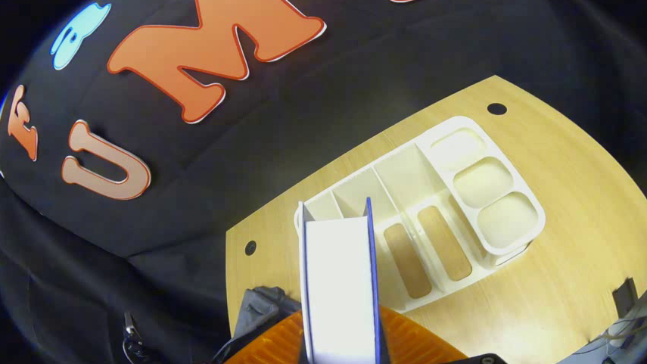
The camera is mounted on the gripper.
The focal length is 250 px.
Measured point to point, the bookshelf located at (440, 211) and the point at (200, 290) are 38.3 inches apart.
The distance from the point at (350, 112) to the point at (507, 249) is 18.3 inches.
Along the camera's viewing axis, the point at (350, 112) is 22.0 inches out.
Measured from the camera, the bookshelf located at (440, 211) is 17.1 inches away.
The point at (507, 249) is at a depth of 8.9 inches.
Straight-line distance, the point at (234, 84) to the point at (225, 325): 43.5 inches.
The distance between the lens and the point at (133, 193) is 21.6 inches.
